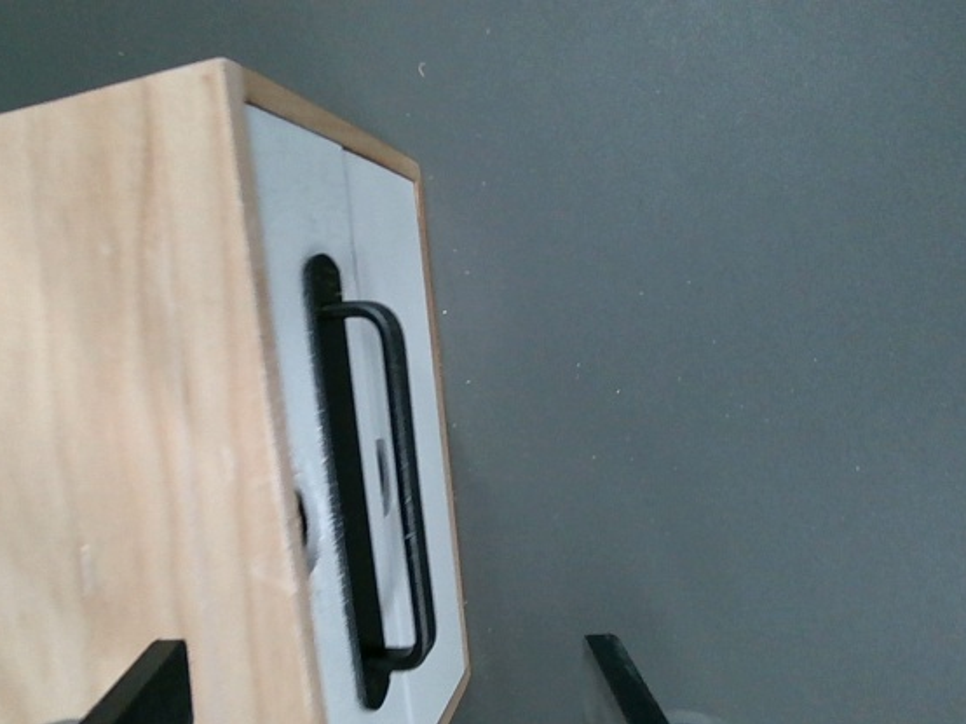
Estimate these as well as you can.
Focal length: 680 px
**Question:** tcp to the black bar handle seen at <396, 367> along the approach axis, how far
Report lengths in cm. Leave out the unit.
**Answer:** 12.4

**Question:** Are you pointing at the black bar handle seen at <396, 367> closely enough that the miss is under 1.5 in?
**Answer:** No

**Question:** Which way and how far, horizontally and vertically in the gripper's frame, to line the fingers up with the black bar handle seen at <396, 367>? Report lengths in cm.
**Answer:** left: 0.4; up: 7.6

